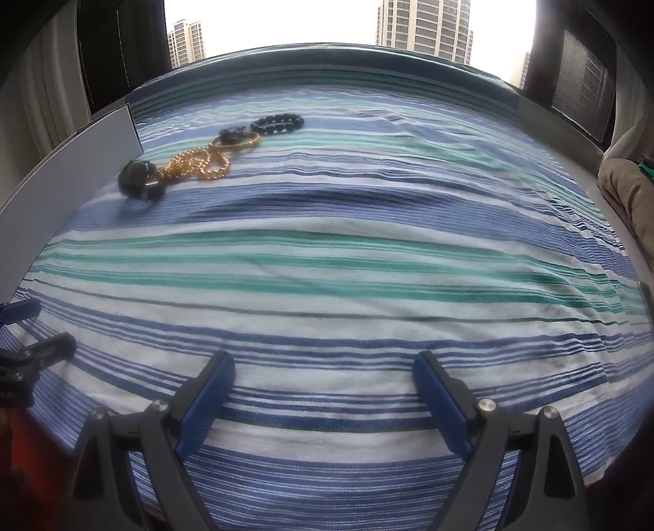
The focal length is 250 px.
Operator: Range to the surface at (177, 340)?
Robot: ~11.7 centimeters
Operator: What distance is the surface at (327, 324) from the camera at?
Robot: ~12.5 centimeters
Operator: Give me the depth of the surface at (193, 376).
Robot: ~10.6 centimeters
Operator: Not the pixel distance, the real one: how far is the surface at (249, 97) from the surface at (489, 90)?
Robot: ~64.2 centimeters
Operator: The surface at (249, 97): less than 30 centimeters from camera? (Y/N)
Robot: N
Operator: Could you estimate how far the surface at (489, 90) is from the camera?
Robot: ~43.7 centimeters
